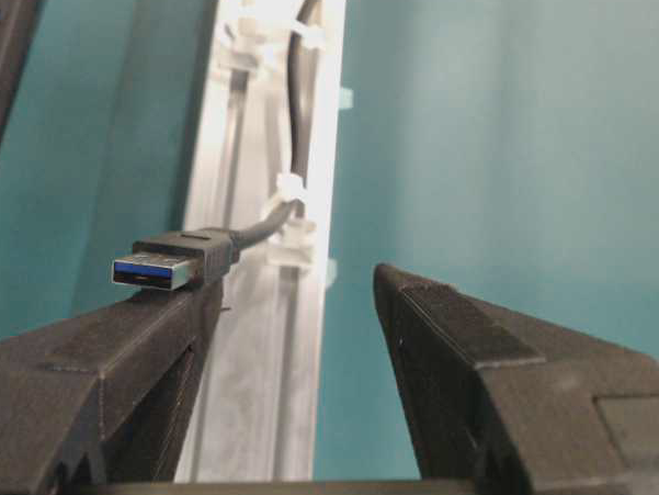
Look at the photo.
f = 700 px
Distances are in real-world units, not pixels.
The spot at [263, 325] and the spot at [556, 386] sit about 20 cm from each other.
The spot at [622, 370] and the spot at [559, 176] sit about 28 cm from each other.
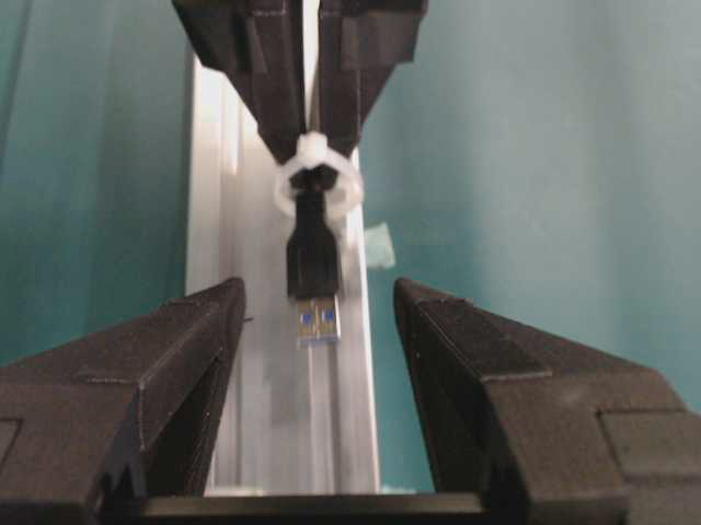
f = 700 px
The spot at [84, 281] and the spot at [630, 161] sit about 21 cm from each other.
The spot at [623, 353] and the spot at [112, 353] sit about 19 cm from each other.
